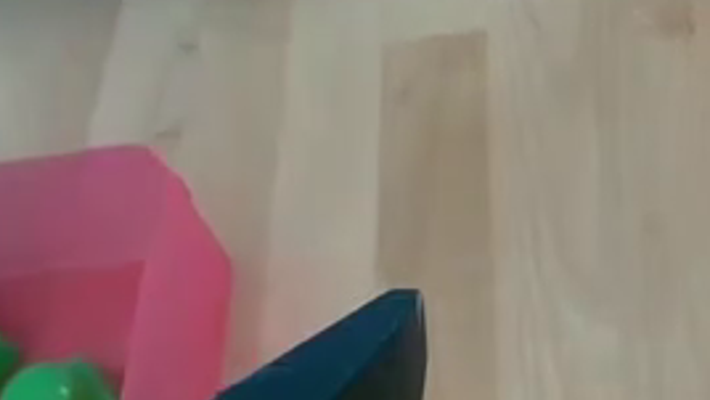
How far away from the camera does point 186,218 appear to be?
334 mm

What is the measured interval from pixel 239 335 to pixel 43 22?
0.745 feet

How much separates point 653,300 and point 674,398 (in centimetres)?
3.7

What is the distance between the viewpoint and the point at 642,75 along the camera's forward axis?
34.9 centimetres

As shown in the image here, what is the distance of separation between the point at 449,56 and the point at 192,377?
0.173m

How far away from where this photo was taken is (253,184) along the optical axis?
15.45 inches

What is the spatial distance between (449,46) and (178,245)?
0.149m

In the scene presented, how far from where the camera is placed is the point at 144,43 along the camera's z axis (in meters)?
0.458

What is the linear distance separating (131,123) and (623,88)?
230mm

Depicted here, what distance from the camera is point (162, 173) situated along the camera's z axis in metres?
0.327

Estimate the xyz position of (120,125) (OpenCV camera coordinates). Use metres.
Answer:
(-0.105, -0.035, 0.435)

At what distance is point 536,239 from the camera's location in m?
0.331

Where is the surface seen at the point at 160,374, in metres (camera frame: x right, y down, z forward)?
(-0.062, 0.058, 0.306)

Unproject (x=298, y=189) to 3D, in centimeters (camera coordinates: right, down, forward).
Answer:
(-2.2, -0.5, 38.2)

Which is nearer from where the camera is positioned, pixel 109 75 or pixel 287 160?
pixel 287 160

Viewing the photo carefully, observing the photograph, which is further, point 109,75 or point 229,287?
point 109,75

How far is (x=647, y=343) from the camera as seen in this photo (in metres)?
0.295

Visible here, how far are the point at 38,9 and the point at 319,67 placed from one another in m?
0.173

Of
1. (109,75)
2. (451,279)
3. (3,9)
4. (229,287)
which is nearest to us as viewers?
(451,279)

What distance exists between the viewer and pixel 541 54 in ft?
1.221

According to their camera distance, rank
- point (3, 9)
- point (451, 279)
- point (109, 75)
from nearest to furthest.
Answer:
point (451, 279)
point (109, 75)
point (3, 9)

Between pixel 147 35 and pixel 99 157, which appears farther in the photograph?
pixel 147 35

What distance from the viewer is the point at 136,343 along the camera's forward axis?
29.3 centimetres
